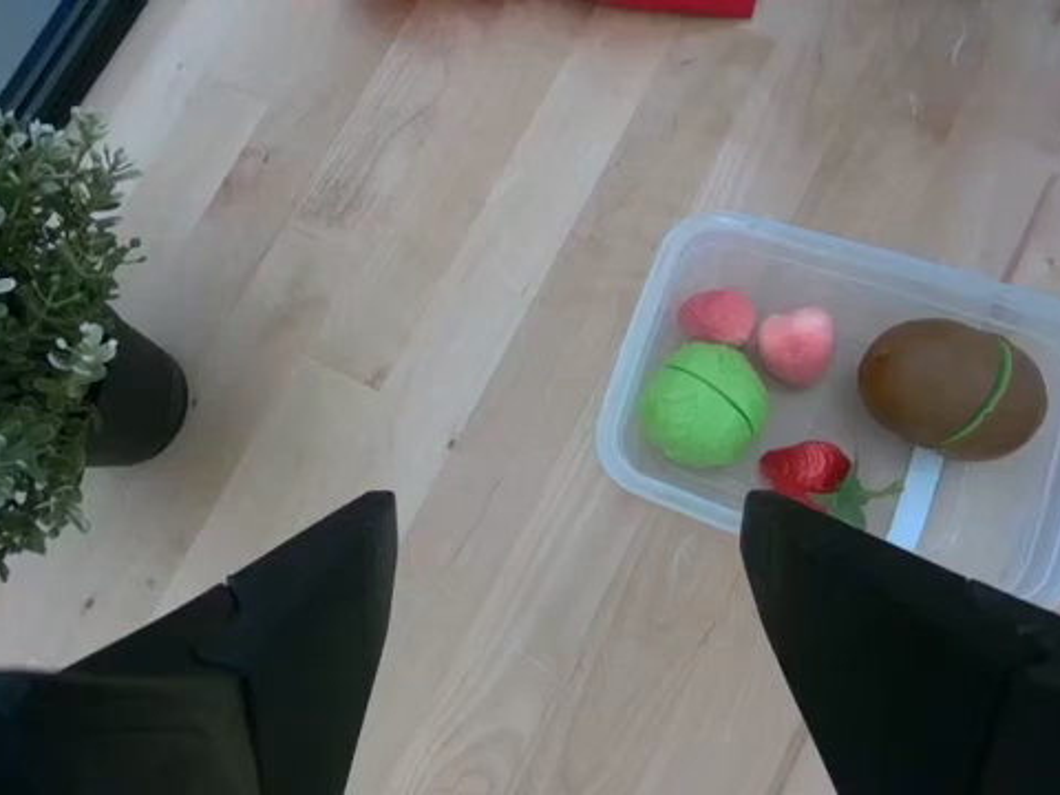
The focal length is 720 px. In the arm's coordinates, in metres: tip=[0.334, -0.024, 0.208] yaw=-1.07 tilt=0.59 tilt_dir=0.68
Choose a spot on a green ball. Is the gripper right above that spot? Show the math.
Green ball: at (703, 403)
Going straight down, the gripper lands at: (590, 560)
Error right in the picture: about 0.047 m
Error up in the picture: about 0.060 m
Picture right, in the arm's axes = (cos(yaw), sin(yaw)) = (cos(-1.07), sin(-1.07)) = (0.480, -0.877)
Picture up, in the arm's axes = (-sin(yaw), cos(yaw)) = (0.877, 0.480)
Move = error right * picture right + error up * picture up = 0.047 * (0.480, -0.877) + 0.060 * (0.877, 0.480) = (0.075, -0.012) m
Target = tip + move = (0.334, -0.024) + (0.075, -0.012) = (0.409, -0.036) m
Distance to move = sqrt(0.075^2 + (-0.012)^2) = 0.076 m
Lined up (within 0.02 m)? 0.076 >= 0.02, so no
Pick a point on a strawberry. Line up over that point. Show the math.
Strawberry: at (807, 467)
Going straight down, the gripper lands at: (590, 560)
Error right in the picture: about 0.088 m
Error up in the picture: about 0.035 m
Picture right, in the arm's axes = (cos(yaw), sin(yaw)) = (cos(-1.07), sin(-1.07)) = (0.480, -0.877)
Picture up, in the arm's axes = (-sin(yaw), cos(yaw)) = (0.877, 0.480)
Move = error right * picture right + error up * picture up = 0.088 * (0.480, -0.877) + 0.035 * (0.877, 0.480) = (0.073, -0.060) m
Target = tip + move = (0.334, -0.024) + (0.073, -0.060) = (0.407, -0.084) m
Distance to move = sqrt(0.073^2 + (-0.060)^2) = 0.094 m
Already lined up (within 0.02 m)? 0.094 >= 0.02, so no
